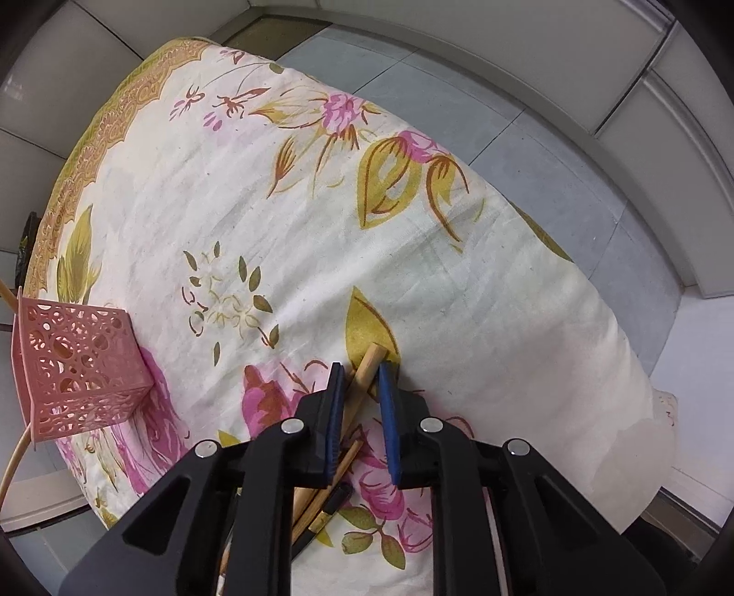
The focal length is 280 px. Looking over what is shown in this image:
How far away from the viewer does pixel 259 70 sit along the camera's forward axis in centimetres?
16.0

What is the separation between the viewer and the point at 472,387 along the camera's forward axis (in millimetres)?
118

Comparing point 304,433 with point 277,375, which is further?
point 277,375

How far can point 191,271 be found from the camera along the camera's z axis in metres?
0.153

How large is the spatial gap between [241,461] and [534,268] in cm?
14.1

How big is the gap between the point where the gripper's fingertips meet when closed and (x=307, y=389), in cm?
2.9

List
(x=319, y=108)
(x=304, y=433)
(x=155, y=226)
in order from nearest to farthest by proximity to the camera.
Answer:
(x=304, y=433)
(x=319, y=108)
(x=155, y=226)

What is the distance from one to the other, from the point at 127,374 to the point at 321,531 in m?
0.159

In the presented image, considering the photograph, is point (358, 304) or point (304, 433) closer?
point (304, 433)

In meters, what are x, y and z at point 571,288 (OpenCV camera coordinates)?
(0.103, -0.007, 0.111)

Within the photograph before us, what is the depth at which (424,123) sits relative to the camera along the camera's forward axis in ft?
1.497

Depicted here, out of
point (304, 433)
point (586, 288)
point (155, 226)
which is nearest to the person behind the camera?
point (304, 433)

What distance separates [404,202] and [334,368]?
3.29 inches

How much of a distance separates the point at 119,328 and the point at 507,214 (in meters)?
0.258

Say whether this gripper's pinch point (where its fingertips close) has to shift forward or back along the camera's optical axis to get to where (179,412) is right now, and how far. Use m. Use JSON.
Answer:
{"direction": "forward", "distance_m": 0.019}

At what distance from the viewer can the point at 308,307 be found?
134 millimetres

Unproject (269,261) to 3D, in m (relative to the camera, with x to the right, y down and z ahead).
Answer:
(-0.048, -0.022, 0.141)

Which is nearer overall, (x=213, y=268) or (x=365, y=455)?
(x=365, y=455)

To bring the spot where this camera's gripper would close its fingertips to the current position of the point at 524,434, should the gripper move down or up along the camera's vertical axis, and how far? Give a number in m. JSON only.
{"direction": "down", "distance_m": 0.027}

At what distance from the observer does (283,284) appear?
0.453 feet

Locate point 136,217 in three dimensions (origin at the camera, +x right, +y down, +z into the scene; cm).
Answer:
(-18.5, -7.1, 17.0)

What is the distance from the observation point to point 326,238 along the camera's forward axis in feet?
0.444

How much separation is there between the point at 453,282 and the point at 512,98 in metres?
0.603

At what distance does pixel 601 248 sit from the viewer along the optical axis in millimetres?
382

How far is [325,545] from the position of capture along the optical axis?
0.125m

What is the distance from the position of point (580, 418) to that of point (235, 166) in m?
0.246

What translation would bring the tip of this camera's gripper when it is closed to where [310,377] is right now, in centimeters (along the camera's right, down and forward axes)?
(-2.6, -0.1, 0.3)
